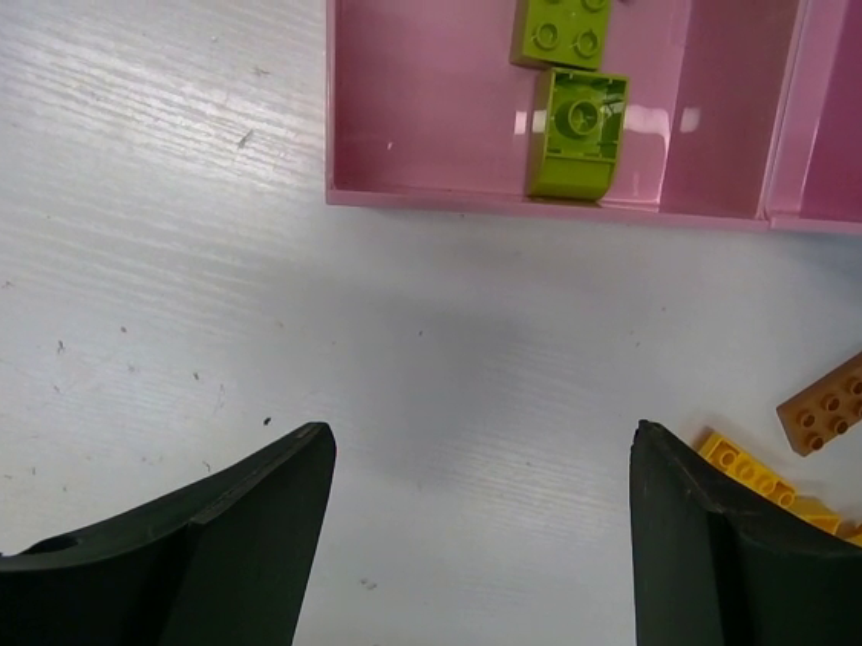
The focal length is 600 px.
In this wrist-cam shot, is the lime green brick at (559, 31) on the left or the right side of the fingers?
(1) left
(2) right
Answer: 2
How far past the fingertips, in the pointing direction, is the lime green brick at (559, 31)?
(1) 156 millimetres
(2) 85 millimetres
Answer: 1
